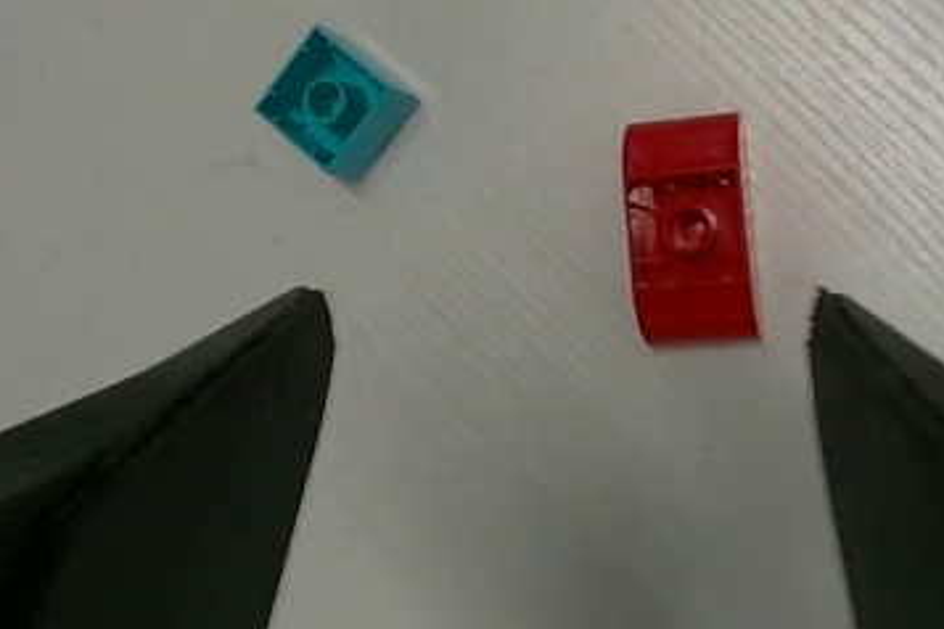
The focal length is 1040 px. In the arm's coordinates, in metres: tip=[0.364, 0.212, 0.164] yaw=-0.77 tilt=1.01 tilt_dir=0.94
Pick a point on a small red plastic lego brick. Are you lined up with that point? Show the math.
Small red plastic lego brick: pixel (683, 186)
Going straight down, the gripper lands at: (691, 315)
Error right in the image ≈ -0.002 m
Error up in the image ≈ 0.035 m
Image right, in the arm's axes = (cos(yaw), sin(yaw)) = (cos(-0.77), sin(-0.77)) = (0.718, -0.696)
Image up, in the arm's axes = (-sin(yaw), cos(yaw)) = (0.696, 0.718)
Move = error right · image right + error up · image up = -0.002 · (0.718, -0.696) + 0.035 · (0.696, 0.718) = (0.023, 0.027) m
Target = tip + move = (0.364, 0.212) + (0.023, 0.027) = (0.387, 0.239) m
Distance to move = √(0.023² + 0.027²) = 0.035 m
Lined up (within 0.02 m)? 0.035 ≥ 0.02, so no
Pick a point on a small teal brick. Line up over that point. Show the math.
Small teal brick: pixel (331, 101)
Going straight down, the gripper lands at: (691, 315)
Error right in the image ≈ -0.107 m
Error up in the image ≈ 0.062 m
Image right, in the arm's axes = (cos(yaw), sin(yaw)) = (cos(-0.77), sin(-0.77)) = (0.718, -0.696)
Image up, in the arm's axes = (-sin(yaw), cos(yaw)) = (0.696, 0.718)
Move = error right · image right + error up · image up = -0.107 · (0.718, -0.696) + 0.062 · (0.696, 0.718) = (-0.034, 0.119) m
Target = tip + move = (0.364, 0.212) + (-0.034, 0.119) = (0.330, 0.331) m
Distance to move = √((-0.034)² + 0.119²) = 0.124 m
Lined up already (within 0.02 m)? 0.124 ≥ 0.02, so no
